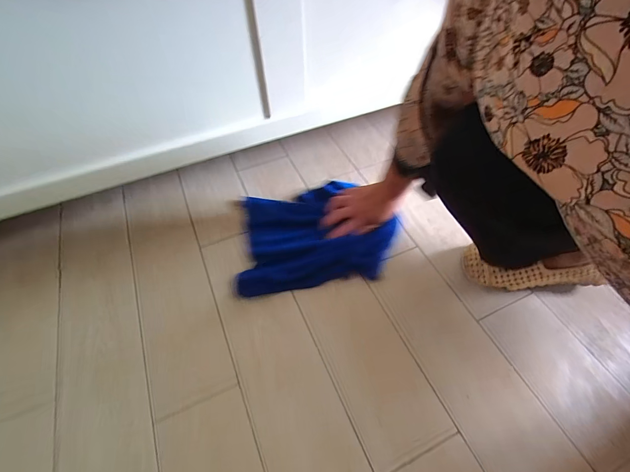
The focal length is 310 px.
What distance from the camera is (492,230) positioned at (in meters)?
0.488

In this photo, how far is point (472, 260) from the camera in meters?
0.514

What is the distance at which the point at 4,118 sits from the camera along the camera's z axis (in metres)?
0.364

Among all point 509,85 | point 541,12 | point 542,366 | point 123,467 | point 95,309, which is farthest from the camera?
point 95,309

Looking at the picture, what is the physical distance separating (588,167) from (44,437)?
628mm

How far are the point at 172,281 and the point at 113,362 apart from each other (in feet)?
0.466

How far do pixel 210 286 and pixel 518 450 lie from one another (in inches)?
19.56

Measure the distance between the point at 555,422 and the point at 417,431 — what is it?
179 millimetres

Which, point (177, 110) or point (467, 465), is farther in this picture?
point (177, 110)

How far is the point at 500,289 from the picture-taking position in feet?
1.670

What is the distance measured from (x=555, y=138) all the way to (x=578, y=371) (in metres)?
0.443

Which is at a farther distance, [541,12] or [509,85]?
[509,85]

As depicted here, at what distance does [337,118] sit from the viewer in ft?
1.940

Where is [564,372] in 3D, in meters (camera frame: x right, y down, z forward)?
(0.355, 0.195, 0.442)

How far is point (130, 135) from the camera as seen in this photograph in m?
0.453

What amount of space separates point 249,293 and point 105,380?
0.232m

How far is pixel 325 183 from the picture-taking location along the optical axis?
2.159 feet

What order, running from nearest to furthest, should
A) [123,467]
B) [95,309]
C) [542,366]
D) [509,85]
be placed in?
1. [509,85]
2. [123,467]
3. [542,366]
4. [95,309]

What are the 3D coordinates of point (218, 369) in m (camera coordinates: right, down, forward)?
(-0.143, 0.197, 0.459)

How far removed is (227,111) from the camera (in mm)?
496

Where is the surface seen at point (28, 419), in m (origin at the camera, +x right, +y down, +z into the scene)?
(-0.382, 0.245, 0.415)

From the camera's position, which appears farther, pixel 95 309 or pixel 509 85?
pixel 95 309

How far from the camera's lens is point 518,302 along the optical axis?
0.498 meters
